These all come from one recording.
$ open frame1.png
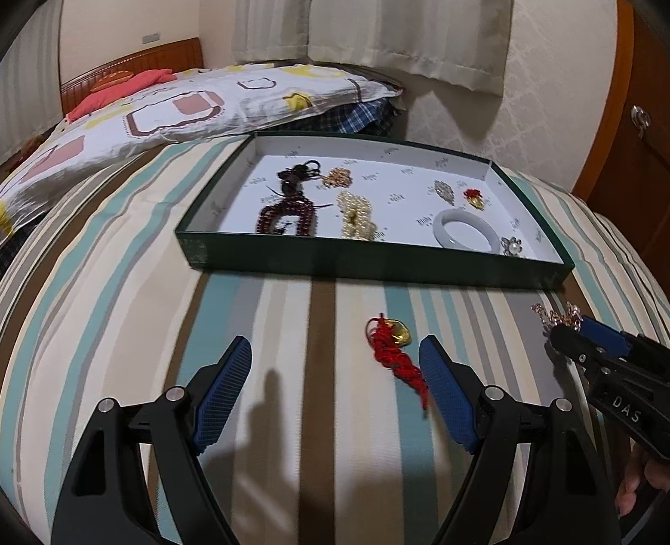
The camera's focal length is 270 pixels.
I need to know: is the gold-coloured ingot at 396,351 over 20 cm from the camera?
No.
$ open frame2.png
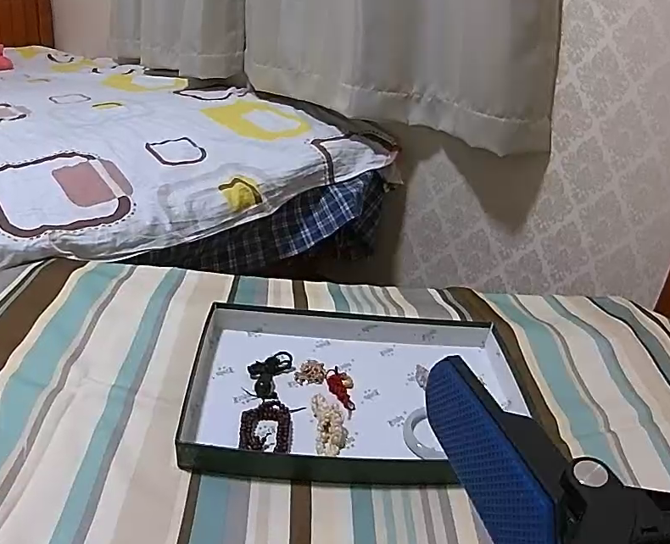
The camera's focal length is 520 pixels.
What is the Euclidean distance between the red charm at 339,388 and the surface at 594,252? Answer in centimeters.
About 77.1 cm.
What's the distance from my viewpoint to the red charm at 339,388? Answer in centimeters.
About 51.2 cm.
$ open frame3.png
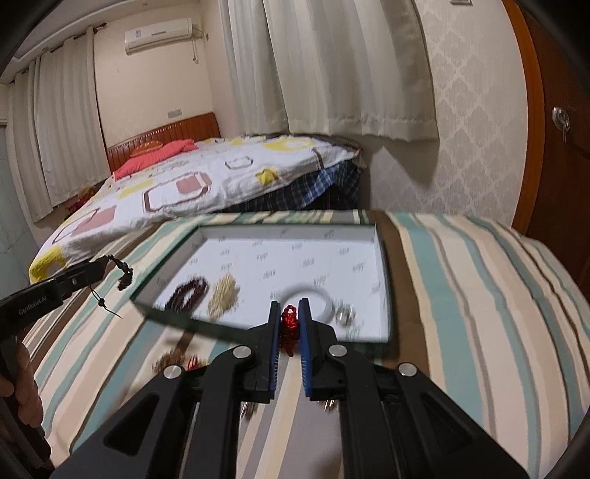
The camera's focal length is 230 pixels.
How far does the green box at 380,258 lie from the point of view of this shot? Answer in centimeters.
About 27.9 cm.
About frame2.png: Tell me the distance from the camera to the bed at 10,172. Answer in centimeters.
About 76.1 cm.
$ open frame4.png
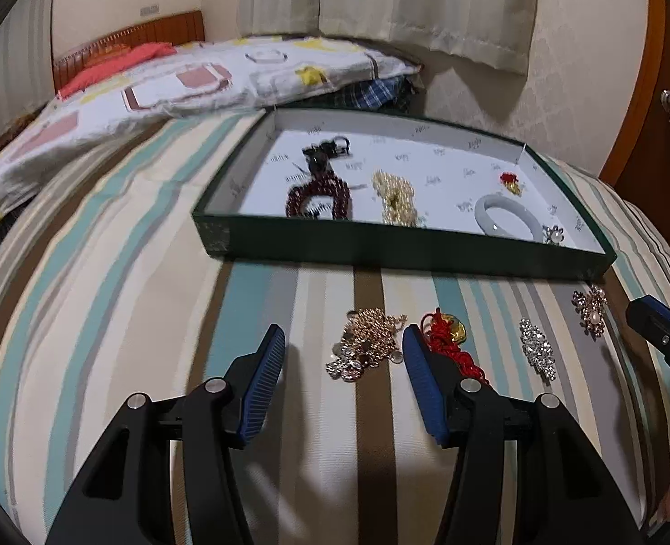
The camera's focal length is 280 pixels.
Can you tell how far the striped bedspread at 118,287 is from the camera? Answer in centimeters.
About 14.4 cm.
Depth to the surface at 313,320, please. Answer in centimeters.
About 14.4 cm.
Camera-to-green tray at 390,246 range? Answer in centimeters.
About 15.4 cm.
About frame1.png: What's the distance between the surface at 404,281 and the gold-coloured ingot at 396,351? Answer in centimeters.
About 6.1 cm.
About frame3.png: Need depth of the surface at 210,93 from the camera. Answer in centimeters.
About 218.3 cm.
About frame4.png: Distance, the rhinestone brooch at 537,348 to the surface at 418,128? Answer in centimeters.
About 26.8 cm.
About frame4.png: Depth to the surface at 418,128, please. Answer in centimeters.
About 28.6 cm.
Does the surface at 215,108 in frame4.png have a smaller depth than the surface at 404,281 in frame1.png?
No.
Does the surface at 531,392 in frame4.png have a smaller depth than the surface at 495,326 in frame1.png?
Yes.
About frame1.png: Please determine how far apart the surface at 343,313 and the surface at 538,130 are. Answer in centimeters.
About 88.3 cm.
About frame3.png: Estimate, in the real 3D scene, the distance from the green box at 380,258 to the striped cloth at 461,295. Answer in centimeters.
About 12.6 cm.
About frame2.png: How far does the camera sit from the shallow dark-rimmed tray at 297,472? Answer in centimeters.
About 40.4 cm.
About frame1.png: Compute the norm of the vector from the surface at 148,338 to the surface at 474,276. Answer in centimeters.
About 23.1 cm.
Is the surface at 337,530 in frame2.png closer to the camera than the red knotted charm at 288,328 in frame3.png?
No.
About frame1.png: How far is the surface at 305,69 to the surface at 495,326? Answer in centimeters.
About 105.4 cm.
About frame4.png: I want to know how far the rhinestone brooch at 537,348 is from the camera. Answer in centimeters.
About 12.8 cm.
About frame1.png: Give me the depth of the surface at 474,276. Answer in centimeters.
About 17.7 cm.
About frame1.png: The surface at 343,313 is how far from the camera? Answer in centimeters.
About 16.4 cm.
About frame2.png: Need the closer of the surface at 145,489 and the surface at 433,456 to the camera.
The surface at 145,489.
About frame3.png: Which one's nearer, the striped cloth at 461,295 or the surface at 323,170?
The striped cloth at 461,295.
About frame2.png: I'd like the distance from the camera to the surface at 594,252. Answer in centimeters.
About 102.6 cm.
